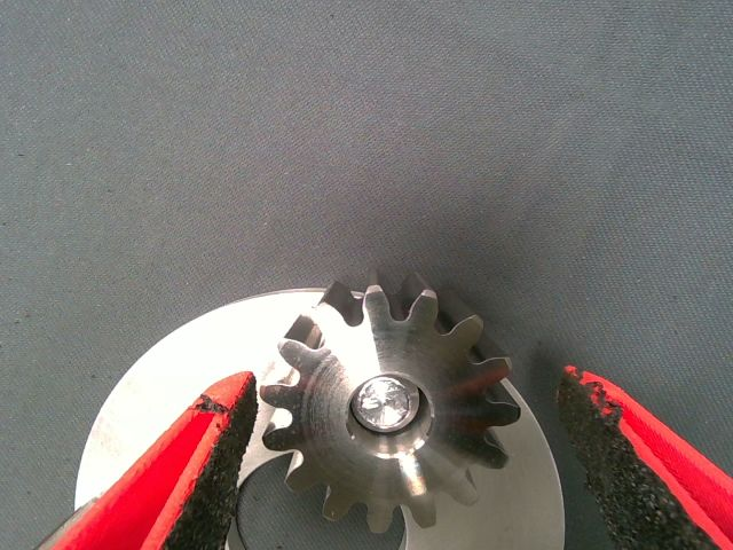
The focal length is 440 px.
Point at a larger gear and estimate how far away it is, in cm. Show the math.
Location: (389, 407)
Edges: (290, 330), (469, 468)
Size in pixels = √((469 − 290)² + (468 − 330)²) = 226 px
Actual size ≈ 4.5 cm
Depth = focal length × actual size ÷ size in pixels = 440 × 4.5 ÷ 226 = 8.8 cm
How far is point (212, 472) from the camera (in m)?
0.068
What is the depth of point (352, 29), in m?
0.112
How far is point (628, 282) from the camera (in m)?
0.119
